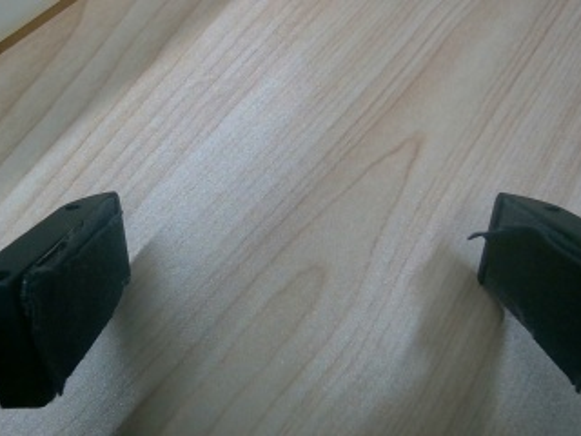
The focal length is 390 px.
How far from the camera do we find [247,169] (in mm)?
109

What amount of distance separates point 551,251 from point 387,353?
4.0 centimetres

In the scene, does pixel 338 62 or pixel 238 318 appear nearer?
pixel 238 318

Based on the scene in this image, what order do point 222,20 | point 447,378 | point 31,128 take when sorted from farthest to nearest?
1. point 222,20
2. point 31,128
3. point 447,378

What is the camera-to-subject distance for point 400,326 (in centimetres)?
9.4

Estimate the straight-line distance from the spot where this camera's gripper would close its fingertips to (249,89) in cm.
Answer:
5.0

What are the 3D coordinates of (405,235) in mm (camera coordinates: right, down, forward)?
(30, 4, 103)

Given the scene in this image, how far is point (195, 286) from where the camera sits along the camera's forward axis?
96 millimetres

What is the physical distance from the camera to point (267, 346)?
0.298 ft

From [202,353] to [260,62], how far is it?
8.9 centimetres

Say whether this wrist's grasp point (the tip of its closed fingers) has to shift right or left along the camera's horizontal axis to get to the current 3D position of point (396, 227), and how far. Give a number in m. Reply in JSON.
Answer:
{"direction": "right", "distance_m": 0.022}

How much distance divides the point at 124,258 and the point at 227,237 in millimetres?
26

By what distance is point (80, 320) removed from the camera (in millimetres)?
67

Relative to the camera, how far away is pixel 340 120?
0.12m

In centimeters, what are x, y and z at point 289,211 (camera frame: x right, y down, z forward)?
(0.0, -0.2, 10.5)

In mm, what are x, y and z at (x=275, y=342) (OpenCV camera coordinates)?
(-4, 29, 91)

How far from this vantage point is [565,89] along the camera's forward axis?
12.5cm

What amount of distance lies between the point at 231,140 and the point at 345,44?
5.2 centimetres

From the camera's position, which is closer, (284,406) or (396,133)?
(284,406)

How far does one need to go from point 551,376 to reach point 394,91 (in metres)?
0.09

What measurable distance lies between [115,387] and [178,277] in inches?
1.11

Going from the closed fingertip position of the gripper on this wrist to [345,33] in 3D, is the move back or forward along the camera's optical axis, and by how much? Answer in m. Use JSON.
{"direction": "forward", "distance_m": 0.019}

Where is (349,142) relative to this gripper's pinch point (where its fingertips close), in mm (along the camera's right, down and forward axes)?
(11, -28, 1)

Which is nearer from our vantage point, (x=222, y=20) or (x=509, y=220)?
(x=509, y=220)

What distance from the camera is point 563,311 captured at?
0.223 ft

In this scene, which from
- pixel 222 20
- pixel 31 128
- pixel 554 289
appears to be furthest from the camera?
pixel 222 20

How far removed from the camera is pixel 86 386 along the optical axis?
0.09m
